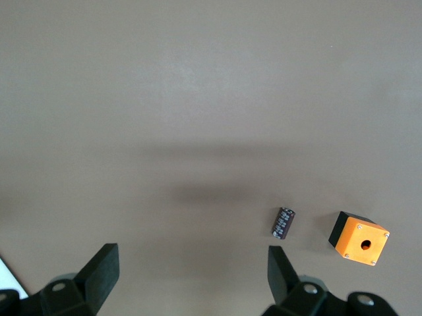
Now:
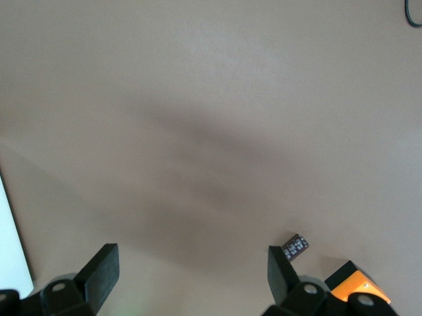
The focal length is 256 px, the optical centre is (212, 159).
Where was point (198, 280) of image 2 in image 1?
[215, 288]
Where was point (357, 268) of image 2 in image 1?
[348, 215]
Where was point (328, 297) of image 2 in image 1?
on the gripper
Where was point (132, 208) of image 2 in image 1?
[129, 246]
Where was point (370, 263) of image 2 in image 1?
[360, 205]
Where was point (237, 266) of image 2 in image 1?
[243, 259]
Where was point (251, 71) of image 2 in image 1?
[172, 87]
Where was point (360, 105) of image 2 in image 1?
[276, 74]
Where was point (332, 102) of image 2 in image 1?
[251, 82]
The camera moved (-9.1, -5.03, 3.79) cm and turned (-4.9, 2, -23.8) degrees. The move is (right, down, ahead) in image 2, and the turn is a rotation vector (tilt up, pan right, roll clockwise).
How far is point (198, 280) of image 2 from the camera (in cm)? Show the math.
In image 1: (215, 288)
Lens distortion: small
With the camera's turn undone = (215, 288) rotated by (4.9, -2, 23.8) degrees = (160, 252)
Parallax in x = 160 - 198 = -38 px
Pixels from centre = 160 - 212 = -52 px
Depth = (focal length · move right - pixels from centre · move ahead) / parallax = (256 · (-9.1) - (-52) · 3.79) / (-38) = (-2329.6 - (-197.08)) / (-38) = -2132.52 / (-38) = 56.1 cm
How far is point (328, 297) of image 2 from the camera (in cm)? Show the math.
In image 1: it moves with the camera, so can't triangulate
Depth by eye ≈ 10.3 cm
